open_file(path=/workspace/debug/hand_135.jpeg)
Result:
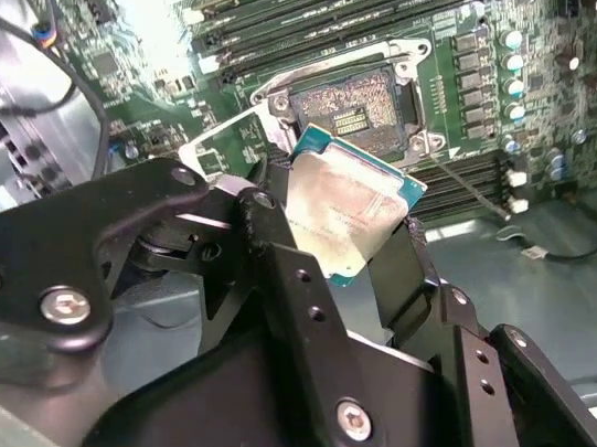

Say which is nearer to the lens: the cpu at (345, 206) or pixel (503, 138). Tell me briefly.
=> the cpu at (345, 206)
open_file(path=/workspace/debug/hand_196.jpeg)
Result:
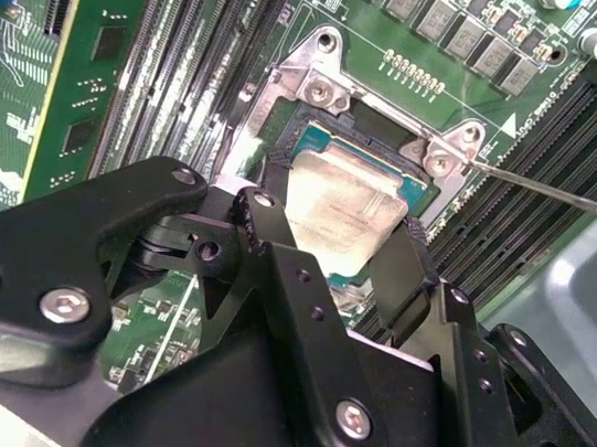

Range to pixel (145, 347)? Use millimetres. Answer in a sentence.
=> That's 204 millimetres.
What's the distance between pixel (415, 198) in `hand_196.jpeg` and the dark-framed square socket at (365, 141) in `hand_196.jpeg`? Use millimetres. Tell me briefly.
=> Approximately 26 millimetres.
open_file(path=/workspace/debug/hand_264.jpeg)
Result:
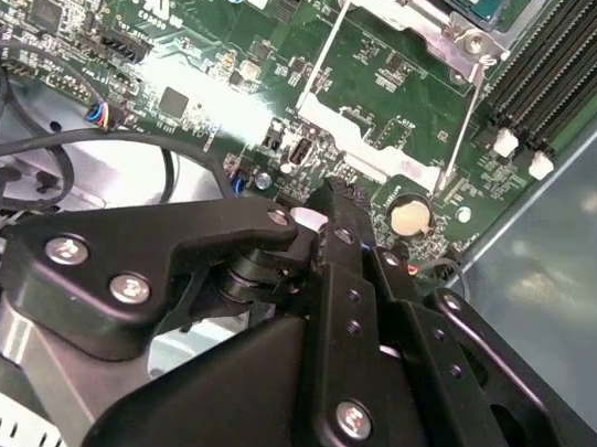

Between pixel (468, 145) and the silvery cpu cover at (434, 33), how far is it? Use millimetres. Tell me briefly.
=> Somewhere around 54 millimetres.
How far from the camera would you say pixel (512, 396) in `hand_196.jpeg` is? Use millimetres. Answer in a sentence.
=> I'd estimate 101 millimetres.
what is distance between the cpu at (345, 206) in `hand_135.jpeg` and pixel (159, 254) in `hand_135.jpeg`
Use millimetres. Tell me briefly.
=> 66 millimetres or so.
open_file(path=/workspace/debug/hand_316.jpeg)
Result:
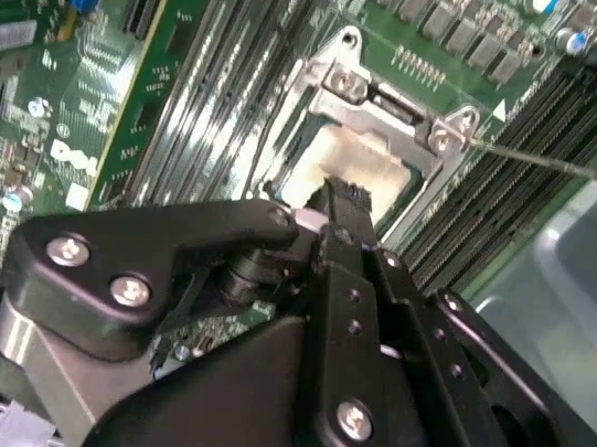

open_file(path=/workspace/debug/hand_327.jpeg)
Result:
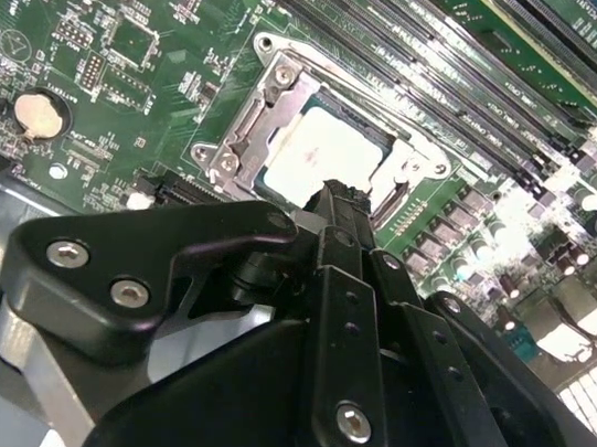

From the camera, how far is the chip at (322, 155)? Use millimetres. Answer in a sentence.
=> The chip at (322, 155) sits about 191 millimetres away.
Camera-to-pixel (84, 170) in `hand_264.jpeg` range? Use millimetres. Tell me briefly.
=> Roughly 229 millimetres from the viewpoint.
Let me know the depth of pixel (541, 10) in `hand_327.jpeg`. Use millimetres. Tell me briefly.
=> About 157 millimetres from the camera.
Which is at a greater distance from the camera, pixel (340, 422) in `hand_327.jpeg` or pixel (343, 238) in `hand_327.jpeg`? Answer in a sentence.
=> Pixel (343, 238) in `hand_327.jpeg` is further away.
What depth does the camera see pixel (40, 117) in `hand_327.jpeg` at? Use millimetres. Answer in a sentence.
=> I'd say 190 millimetres.
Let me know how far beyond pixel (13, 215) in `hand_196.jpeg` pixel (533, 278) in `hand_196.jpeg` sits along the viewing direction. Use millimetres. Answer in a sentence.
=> It's 103 millimetres deeper.
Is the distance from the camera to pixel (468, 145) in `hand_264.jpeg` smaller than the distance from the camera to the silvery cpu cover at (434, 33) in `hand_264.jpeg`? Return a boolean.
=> false
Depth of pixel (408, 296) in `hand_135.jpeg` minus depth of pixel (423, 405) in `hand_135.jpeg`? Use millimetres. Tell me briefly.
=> Roughly 47 millimetres farther from the camera.
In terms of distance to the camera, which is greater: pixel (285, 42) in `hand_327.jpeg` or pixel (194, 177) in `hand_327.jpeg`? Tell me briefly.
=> Probably pixel (194, 177) in `hand_327.jpeg`.
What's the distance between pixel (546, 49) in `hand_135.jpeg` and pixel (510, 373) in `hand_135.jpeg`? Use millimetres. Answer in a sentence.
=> My estimate is 200 millimetres.
